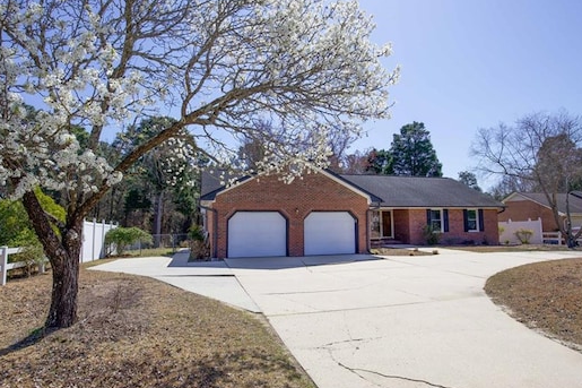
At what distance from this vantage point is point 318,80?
608 centimetres

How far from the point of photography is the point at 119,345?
4945 millimetres

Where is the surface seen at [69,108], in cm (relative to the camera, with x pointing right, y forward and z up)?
(-219, 398, 85)

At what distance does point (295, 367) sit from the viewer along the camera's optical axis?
451 cm

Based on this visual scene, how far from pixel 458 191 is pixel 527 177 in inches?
164

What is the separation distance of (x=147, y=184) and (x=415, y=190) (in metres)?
22.5

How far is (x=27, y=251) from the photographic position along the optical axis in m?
10.4

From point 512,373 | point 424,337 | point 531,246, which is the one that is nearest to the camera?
point 512,373

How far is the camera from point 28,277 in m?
10.4

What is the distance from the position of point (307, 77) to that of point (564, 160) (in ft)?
76.6

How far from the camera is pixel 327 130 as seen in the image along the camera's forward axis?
7058mm

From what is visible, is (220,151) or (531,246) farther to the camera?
(531,246)

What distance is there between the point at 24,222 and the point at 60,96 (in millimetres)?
9021

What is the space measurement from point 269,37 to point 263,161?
7.63 feet

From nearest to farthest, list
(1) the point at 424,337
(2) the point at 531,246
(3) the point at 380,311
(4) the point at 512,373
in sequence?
(4) the point at 512,373 < (1) the point at 424,337 < (3) the point at 380,311 < (2) the point at 531,246

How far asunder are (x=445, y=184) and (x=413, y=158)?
20635 millimetres

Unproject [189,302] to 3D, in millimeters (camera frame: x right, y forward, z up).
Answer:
(-1960, 7652, -2099)

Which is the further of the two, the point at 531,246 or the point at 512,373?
the point at 531,246

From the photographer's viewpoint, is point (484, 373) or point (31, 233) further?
point (31, 233)

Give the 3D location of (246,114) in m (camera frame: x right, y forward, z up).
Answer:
(-0.71, 6.43, 1.28)

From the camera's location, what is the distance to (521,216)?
1286 inches

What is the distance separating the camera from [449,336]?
5.58 m

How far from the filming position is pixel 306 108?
6502mm
